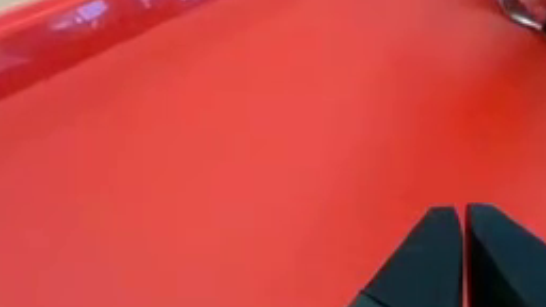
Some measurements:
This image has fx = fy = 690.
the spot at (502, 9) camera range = 45 centimeters
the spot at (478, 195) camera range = 33 centimeters
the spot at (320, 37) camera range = 36 centimeters
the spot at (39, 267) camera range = 24 centimeters
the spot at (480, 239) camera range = 9 centimeters
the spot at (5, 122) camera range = 26 centimeters
